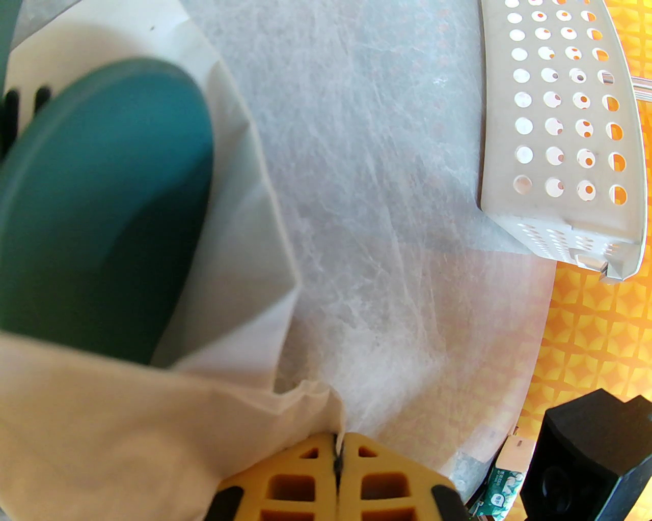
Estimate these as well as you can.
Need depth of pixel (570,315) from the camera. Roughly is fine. 20in
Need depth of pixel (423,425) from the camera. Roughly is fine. 6in
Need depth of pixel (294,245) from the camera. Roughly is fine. 3in
